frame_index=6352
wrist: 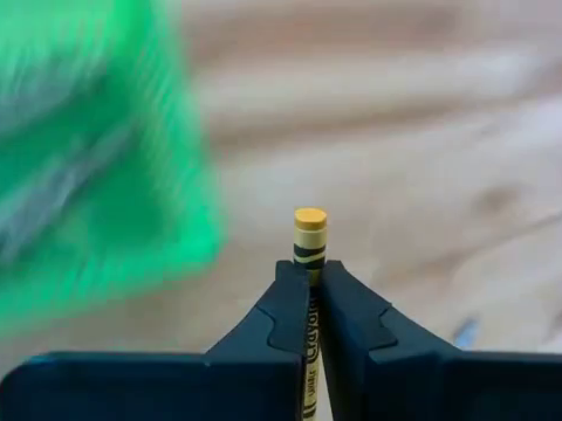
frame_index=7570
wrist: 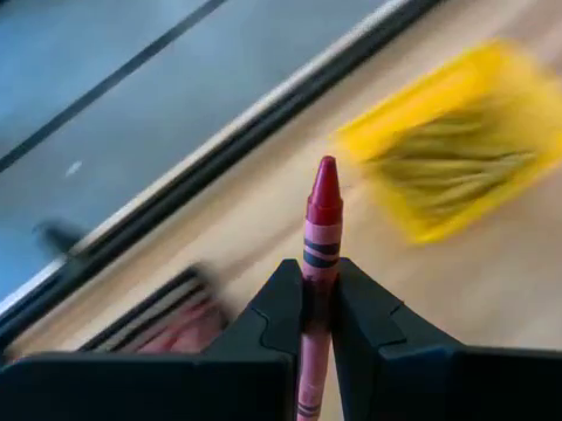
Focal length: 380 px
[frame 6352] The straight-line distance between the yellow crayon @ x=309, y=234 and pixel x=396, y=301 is 16.8 cm.
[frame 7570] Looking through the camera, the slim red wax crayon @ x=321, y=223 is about 8.2 cm away.
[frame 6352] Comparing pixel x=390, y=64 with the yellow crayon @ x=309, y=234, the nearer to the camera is the yellow crayon @ x=309, y=234.
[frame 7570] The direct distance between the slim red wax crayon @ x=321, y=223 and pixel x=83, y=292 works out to 36.2 cm.
